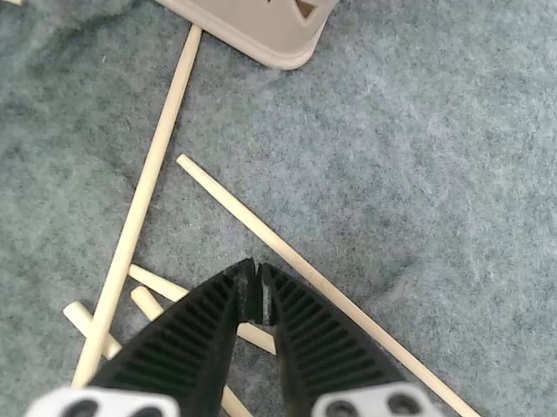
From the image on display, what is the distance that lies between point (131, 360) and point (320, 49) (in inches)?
6.28

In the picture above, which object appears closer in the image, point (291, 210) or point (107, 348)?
point (107, 348)

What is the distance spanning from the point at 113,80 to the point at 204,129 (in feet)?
0.126

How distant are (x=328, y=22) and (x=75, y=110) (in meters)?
0.123

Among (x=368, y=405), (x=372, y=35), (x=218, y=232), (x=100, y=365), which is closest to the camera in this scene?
(x=368, y=405)

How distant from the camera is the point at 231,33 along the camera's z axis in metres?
0.165

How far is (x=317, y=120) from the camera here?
0.181 m

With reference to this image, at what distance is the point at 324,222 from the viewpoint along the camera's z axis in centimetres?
17.3

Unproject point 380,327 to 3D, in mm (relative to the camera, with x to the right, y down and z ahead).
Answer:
(41, 51, 171)

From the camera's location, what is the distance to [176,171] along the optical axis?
0.154 meters

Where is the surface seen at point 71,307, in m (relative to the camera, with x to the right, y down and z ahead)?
(-0.071, 0.032, 0.130)

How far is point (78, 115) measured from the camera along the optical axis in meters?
0.144

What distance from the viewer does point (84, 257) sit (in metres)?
0.135

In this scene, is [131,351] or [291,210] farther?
[291,210]

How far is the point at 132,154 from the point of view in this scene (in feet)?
0.489

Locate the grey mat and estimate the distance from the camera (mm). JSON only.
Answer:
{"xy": [418, 130], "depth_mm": 200}

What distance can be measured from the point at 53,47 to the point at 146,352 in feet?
0.398

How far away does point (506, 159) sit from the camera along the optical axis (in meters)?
0.217
